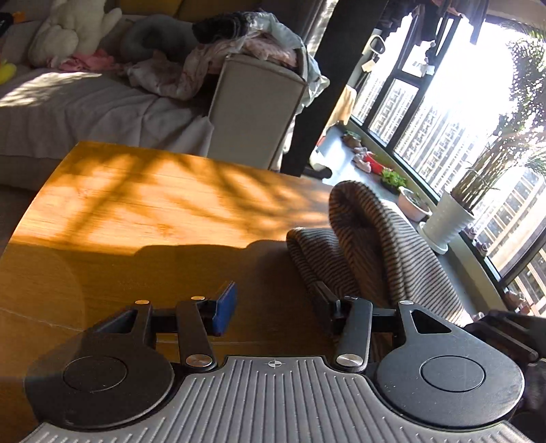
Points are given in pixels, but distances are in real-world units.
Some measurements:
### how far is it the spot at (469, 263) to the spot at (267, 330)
Just about 201.3 cm.

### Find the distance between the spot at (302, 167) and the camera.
It's about 144.6 cm away.

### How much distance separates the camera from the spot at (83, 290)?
14.7 cm from the camera.

